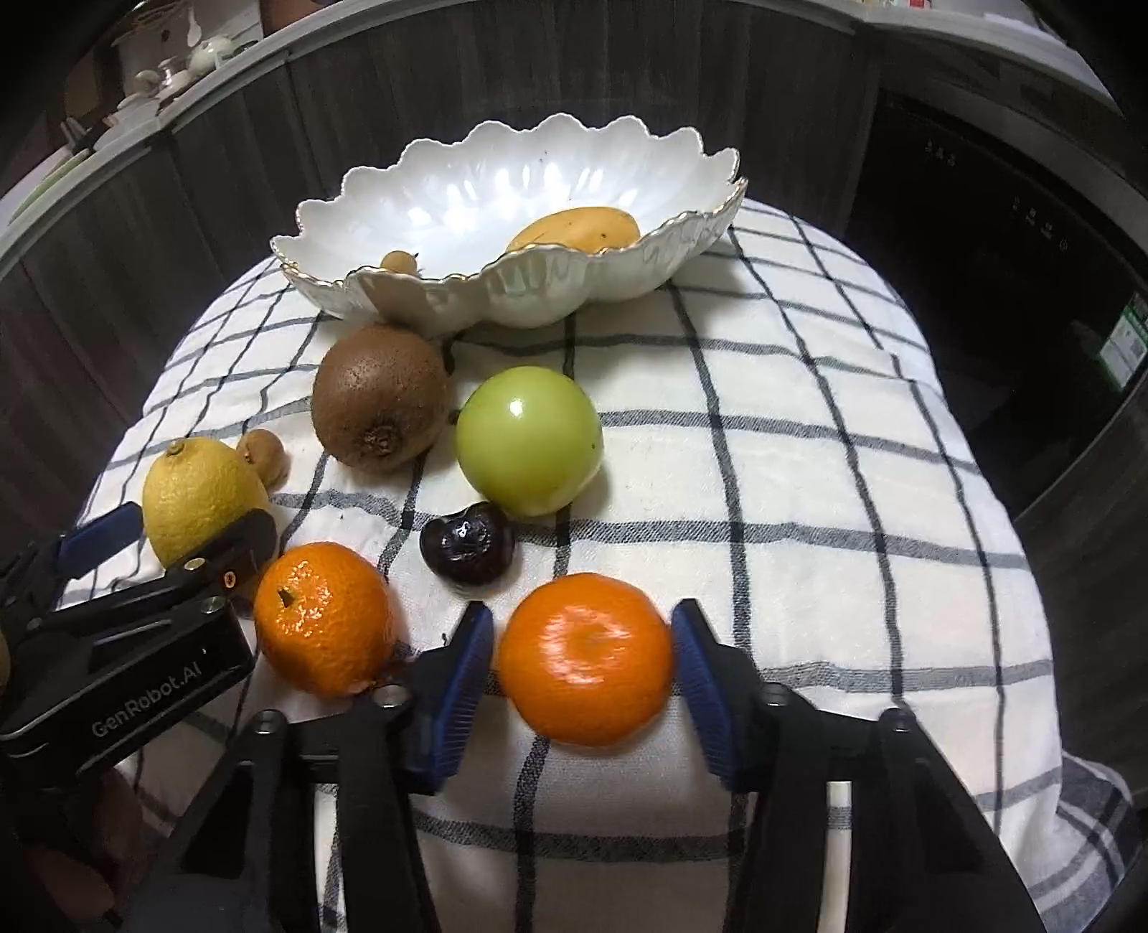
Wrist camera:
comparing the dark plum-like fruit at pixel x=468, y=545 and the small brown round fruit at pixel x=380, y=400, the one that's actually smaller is the dark plum-like fruit.
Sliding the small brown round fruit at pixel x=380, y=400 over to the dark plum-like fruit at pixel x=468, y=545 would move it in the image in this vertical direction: down.
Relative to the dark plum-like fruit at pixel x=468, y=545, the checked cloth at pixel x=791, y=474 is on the right in the image.
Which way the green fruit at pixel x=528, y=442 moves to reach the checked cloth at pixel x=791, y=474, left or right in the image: right.
